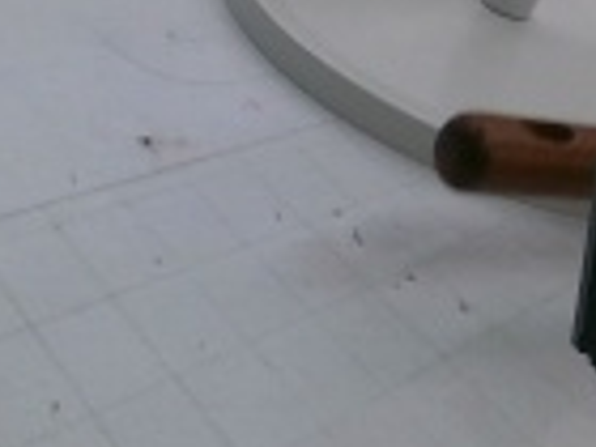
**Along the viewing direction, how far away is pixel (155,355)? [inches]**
7.5 in

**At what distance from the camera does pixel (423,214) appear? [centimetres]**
25.6 cm

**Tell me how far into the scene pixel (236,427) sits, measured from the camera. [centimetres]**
18.2 cm

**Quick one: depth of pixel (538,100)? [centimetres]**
30.4 cm

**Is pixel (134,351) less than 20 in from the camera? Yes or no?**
yes

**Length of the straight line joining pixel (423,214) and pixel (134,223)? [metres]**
0.082 m

